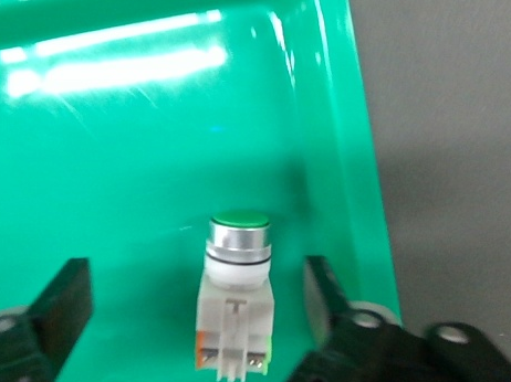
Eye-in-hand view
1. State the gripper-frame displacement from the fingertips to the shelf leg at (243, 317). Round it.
There isn't a shelf leg in this view.
